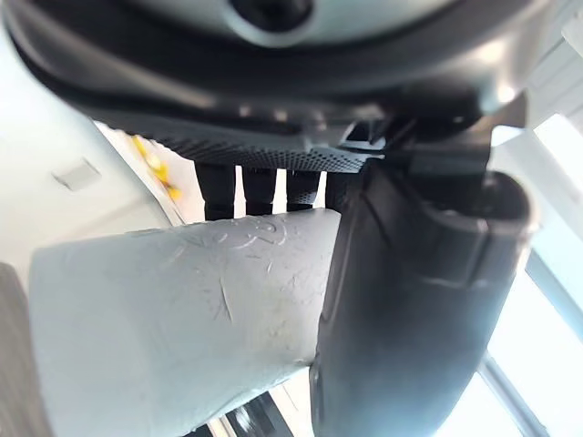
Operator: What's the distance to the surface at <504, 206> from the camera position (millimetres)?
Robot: I'd say 52 millimetres.
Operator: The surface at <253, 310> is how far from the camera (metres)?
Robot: Roughly 0.093 metres.
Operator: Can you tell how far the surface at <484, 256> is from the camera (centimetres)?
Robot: Approximately 5.2 centimetres.
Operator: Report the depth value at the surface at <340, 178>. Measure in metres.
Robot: About 0.125 metres.
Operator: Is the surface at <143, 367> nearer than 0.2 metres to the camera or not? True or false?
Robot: true
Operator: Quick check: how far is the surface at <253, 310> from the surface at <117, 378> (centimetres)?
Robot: Roughly 4.1 centimetres in a straight line.
